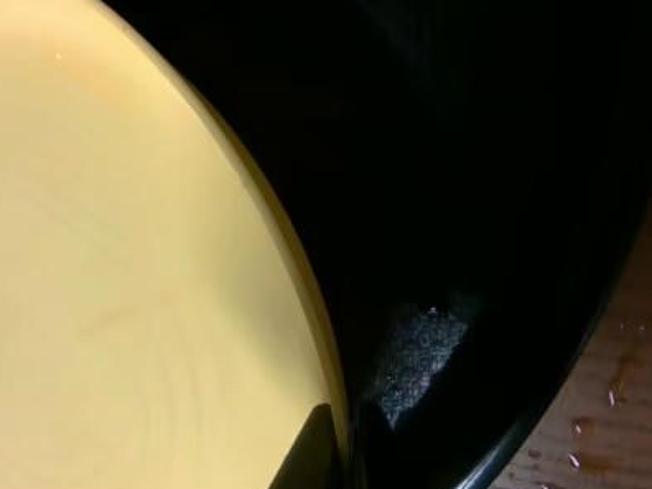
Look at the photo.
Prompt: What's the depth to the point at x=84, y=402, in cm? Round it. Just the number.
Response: 14

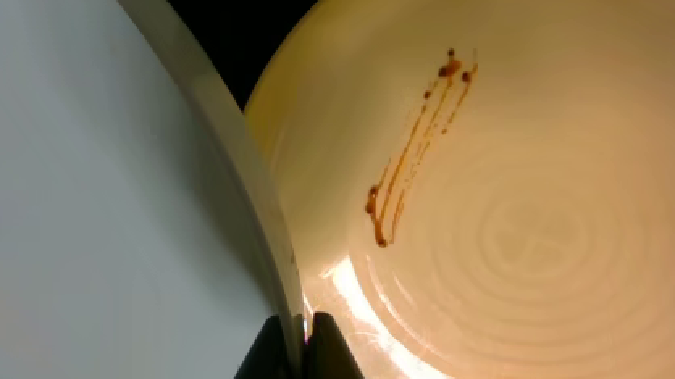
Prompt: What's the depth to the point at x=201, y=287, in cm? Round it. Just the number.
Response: 12

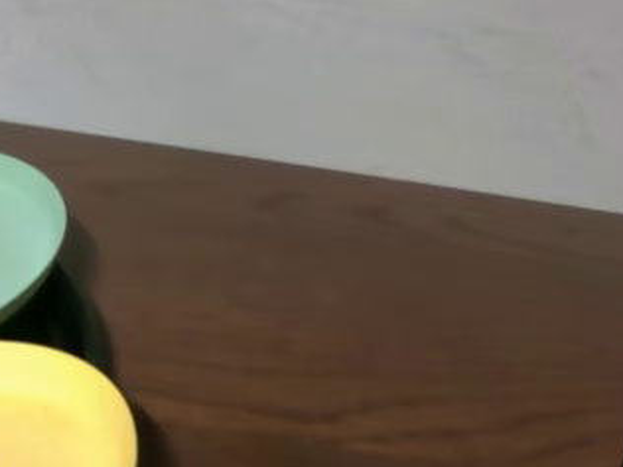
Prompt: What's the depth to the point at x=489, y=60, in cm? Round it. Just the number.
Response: 53

